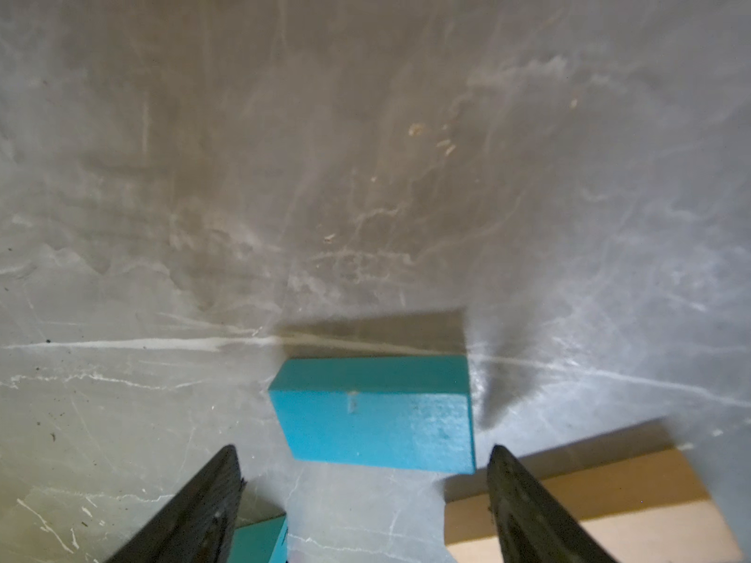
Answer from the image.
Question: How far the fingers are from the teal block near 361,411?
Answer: 1.5 centimetres

